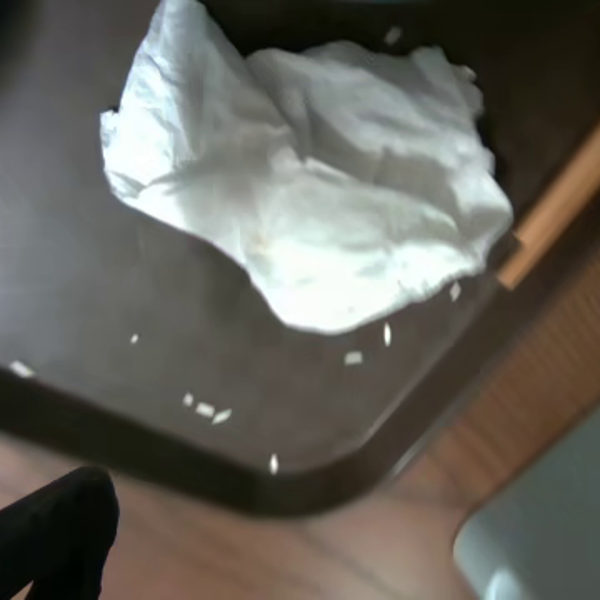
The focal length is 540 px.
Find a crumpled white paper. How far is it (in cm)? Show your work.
Pixel: (322, 184)
Edges: (100, 135), (512, 217)
Size in pixels = √((512 − 100)² + (217 − 135)²) = 420 px
Physical size ≈ 12.6 cm
Distance = focal length × physical size ÷ size in pixels = 540 × 12.6 ÷ 420 = 16.2 cm
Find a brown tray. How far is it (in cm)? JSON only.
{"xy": [340, 487], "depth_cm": 21.5}
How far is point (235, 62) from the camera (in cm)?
14.3
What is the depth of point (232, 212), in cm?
15.1
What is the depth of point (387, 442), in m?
0.218
